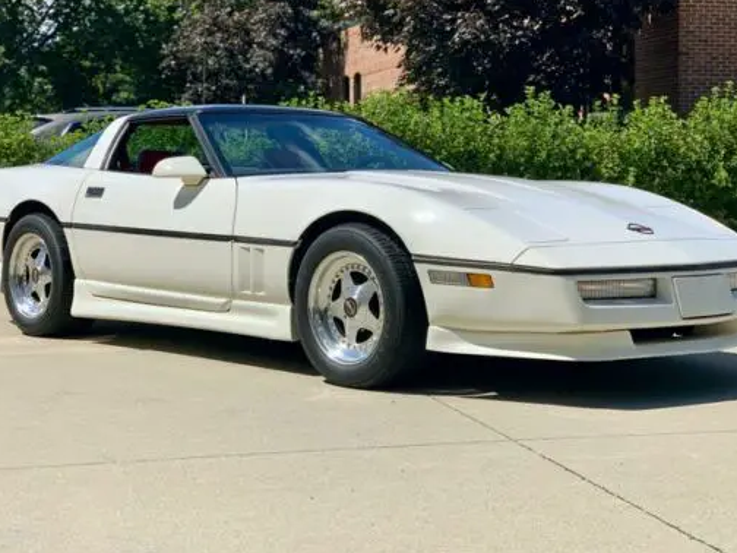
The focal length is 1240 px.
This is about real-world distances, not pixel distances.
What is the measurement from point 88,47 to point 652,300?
38.8m

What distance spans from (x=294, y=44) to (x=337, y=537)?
31149 millimetres

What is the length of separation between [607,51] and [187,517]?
55.6 ft

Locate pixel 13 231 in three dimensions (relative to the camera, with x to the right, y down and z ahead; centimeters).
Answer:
(-223, -28, 776)

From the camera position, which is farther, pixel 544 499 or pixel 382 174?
pixel 382 174

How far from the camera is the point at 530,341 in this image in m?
5.60

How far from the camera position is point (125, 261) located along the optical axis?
7009mm

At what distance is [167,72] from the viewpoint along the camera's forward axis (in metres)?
38.0

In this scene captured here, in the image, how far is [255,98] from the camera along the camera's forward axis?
34.0 m

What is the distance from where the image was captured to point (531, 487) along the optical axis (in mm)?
4280

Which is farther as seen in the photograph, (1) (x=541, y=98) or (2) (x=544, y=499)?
(1) (x=541, y=98)

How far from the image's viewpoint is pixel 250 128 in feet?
23.0

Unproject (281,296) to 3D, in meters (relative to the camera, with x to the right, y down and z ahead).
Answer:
(-0.44, 0.10, 6.26)

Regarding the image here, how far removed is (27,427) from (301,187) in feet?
6.12

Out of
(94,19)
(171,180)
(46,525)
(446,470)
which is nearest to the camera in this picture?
(46,525)

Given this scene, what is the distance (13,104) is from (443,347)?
38.6 meters

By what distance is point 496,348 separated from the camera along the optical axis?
5659 millimetres

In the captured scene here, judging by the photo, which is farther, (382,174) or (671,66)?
(671,66)

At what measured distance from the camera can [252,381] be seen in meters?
6.25

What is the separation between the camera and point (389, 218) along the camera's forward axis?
5825 mm

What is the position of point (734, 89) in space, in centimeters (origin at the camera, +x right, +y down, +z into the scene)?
(592, -301, 2004)

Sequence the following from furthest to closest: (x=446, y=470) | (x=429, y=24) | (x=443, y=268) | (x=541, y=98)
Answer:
1. (x=429, y=24)
2. (x=541, y=98)
3. (x=443, y=268)
4. (x=446, y=470)

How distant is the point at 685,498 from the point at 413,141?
11.0 meters
